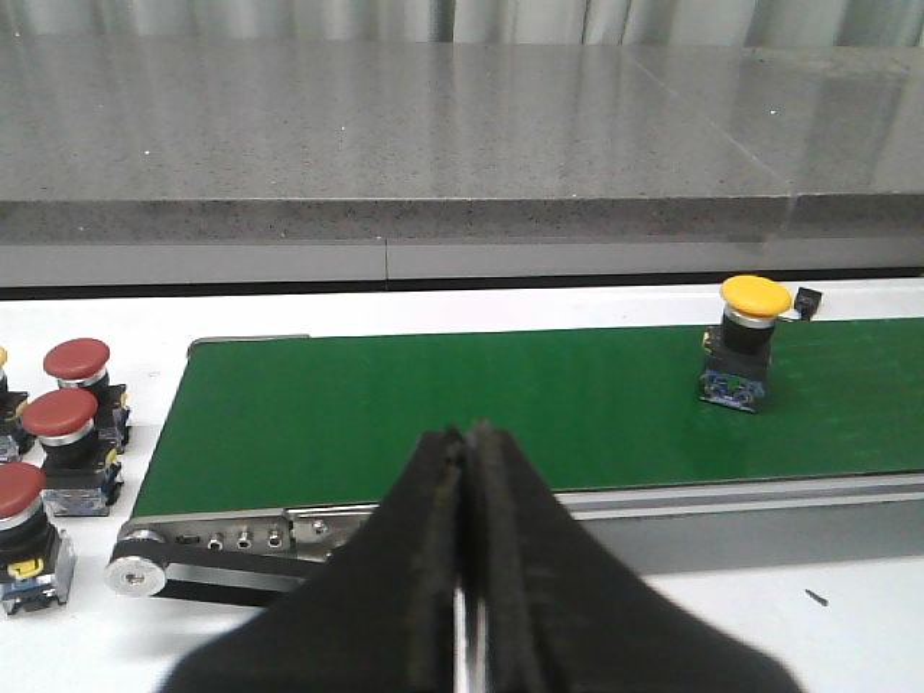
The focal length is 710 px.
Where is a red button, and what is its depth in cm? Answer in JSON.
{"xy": [75, 360], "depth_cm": 44.7}
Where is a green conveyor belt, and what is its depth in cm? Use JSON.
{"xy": [280, 422], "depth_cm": 40.9}
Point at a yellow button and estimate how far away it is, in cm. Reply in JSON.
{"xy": [758, 296], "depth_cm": 41.5}
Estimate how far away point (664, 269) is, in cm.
69.6
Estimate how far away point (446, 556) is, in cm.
8.0
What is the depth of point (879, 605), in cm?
39.4
